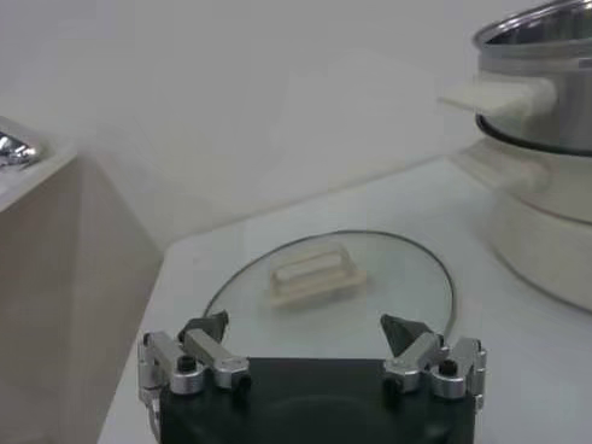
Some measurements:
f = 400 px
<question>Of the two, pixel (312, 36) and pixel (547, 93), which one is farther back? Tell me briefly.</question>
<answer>Pixel (312, 36) is deeper.</answer>
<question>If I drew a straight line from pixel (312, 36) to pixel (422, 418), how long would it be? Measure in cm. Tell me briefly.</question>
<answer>I get 56.1 centimeters.</answer>
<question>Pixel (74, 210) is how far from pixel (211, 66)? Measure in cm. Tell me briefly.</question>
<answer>That's roughly 33.3 centimeters.</answer>
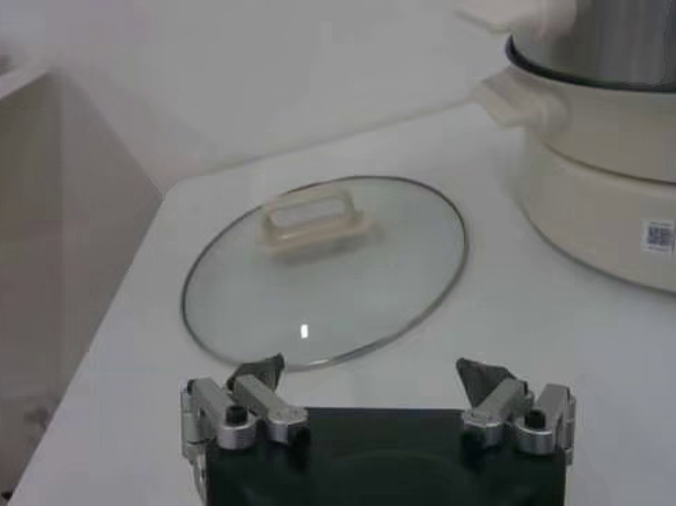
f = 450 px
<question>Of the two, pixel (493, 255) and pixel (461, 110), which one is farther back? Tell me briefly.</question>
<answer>Pixel (461, 110) is deeper.</answer>
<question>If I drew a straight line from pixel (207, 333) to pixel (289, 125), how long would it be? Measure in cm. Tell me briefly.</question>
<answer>I get 36.9 centimeters.</answer>
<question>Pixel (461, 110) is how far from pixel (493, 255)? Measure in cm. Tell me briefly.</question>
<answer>That's roughly 32.1 centimeters.</answer>
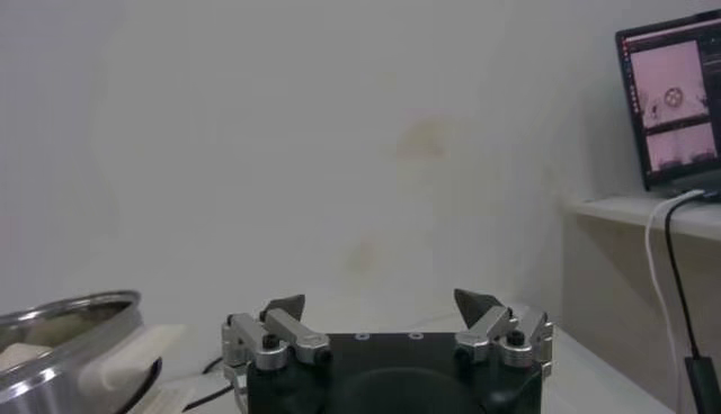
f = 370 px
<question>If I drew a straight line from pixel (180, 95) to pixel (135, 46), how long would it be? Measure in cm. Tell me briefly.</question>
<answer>I get 10.2 centimeters.</answer>
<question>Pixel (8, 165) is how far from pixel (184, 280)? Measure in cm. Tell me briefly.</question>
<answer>That's roughly 33.7 centimeters.</answer>
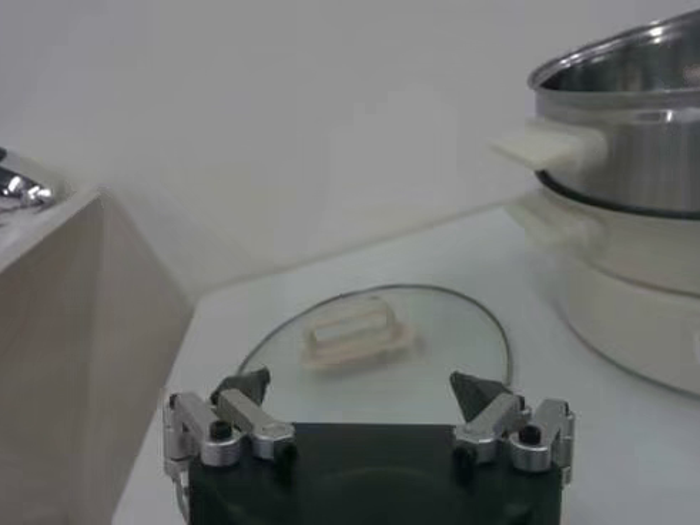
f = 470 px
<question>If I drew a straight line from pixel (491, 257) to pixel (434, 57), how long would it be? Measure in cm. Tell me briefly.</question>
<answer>I get 26.9 centimeters.</answer>
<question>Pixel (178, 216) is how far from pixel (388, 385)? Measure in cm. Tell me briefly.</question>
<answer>That's roughly 41.4 centimeters.</answer>
